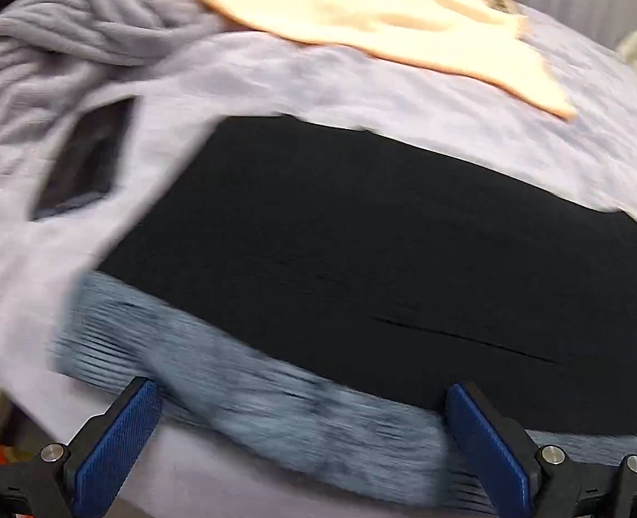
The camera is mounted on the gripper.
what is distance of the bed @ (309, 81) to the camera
11.1 in from the camera.
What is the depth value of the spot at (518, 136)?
I'd estimate 10.8 in.
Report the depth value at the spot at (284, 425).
Roughly 4.1 in.
